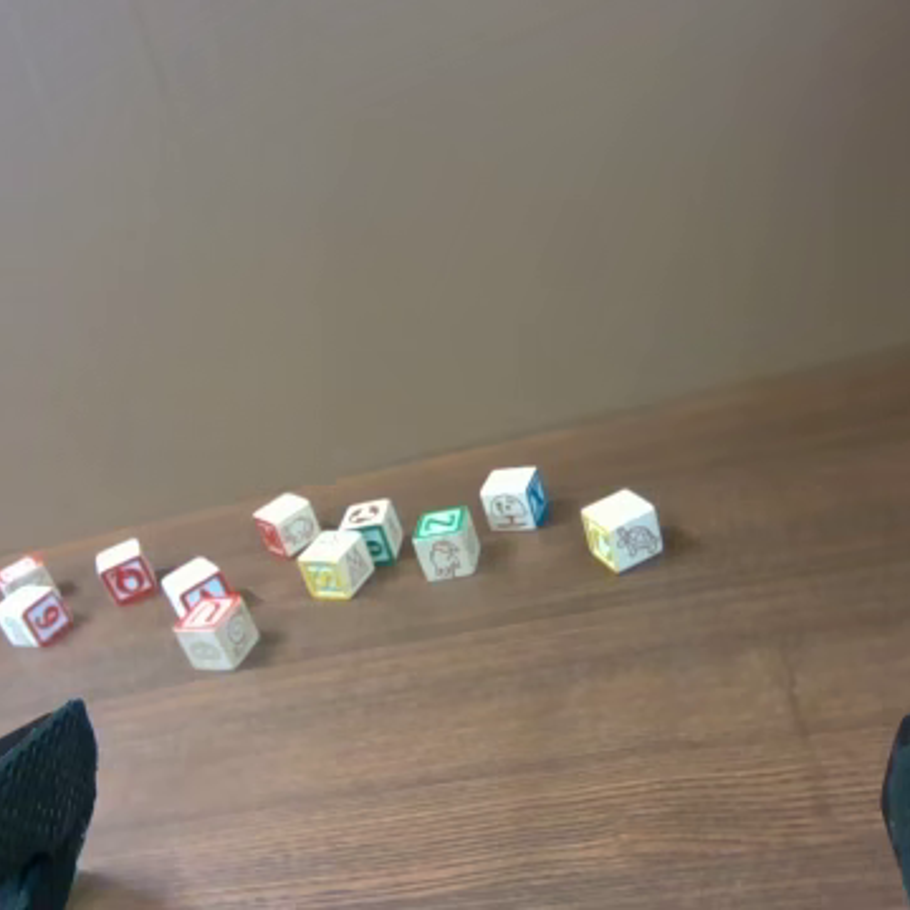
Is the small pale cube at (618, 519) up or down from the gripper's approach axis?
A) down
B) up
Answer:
A
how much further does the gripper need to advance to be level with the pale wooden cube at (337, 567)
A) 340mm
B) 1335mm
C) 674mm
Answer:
A
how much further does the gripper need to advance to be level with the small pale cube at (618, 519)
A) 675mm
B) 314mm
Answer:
B
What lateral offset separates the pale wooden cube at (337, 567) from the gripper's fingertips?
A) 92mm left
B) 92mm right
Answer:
A
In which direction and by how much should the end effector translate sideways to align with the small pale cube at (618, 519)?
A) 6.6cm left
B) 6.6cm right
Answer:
B
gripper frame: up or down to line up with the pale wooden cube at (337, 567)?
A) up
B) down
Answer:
B
